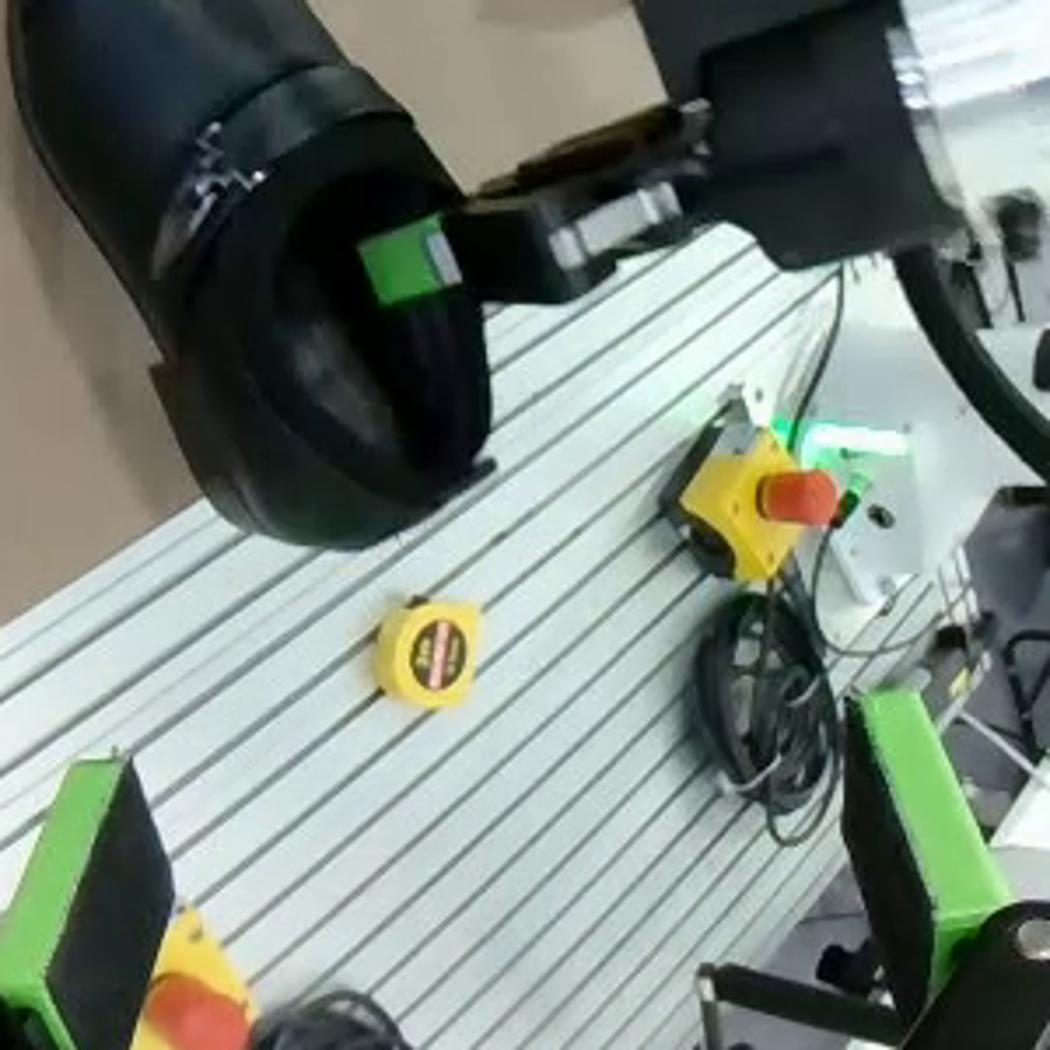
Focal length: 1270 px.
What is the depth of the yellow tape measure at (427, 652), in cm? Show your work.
Actual size ≈ 6.0 cm
Edge pixels: (427, 600), (427, 708)
Size in the image = 708 - 600 = 108 px
Depth = focal length · actual size / size in the image = 1270 · 6.0 / 108 = 70.6 cm
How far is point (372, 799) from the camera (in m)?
0.688
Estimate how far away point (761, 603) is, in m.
0.875
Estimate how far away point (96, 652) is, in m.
0.583
